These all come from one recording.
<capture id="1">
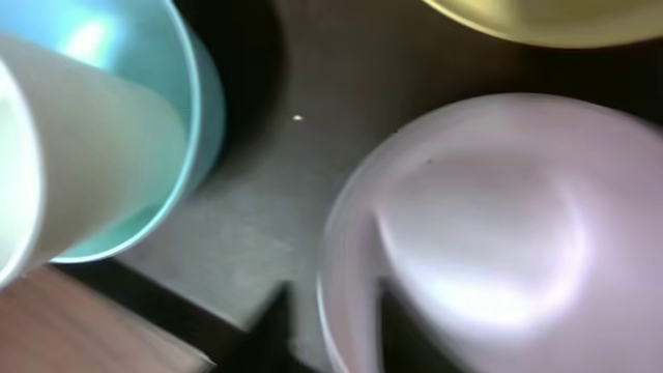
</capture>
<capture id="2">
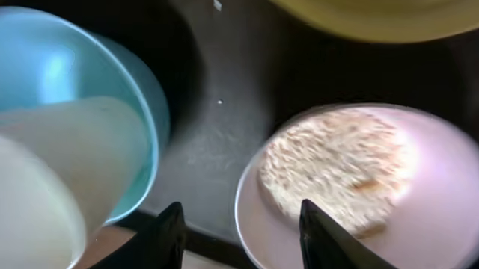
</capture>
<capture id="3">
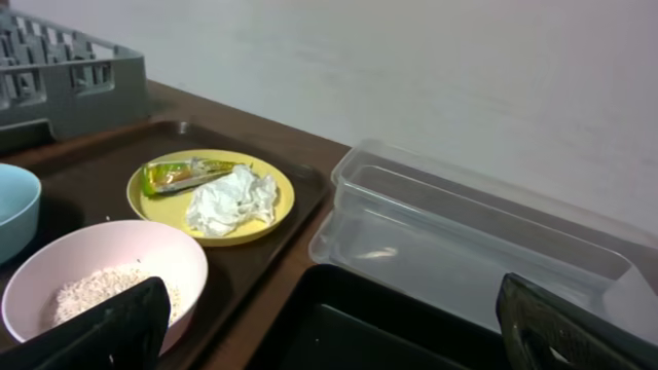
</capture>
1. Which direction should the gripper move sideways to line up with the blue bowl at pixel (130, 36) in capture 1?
Left
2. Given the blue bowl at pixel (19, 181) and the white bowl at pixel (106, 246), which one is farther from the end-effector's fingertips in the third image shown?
The blue bowl
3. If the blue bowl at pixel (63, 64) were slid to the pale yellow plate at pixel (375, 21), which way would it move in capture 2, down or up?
Up
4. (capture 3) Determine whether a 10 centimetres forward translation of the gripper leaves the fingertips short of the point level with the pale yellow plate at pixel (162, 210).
Yes
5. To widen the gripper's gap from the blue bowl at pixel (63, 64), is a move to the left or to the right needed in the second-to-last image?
Right
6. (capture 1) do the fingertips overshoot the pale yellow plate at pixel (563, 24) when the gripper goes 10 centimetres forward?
Yes
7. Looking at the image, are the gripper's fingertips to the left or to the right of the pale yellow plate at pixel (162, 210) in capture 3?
Right
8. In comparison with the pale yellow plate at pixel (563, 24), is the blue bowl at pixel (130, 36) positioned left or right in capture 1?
Left
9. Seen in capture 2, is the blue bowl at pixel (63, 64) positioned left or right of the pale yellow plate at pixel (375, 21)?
Left
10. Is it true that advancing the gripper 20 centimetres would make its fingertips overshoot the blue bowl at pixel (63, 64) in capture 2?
Yes
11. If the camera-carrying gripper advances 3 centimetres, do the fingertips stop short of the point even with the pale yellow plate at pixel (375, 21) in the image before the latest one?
Yes
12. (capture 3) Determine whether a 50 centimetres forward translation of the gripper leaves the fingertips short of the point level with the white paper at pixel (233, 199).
No
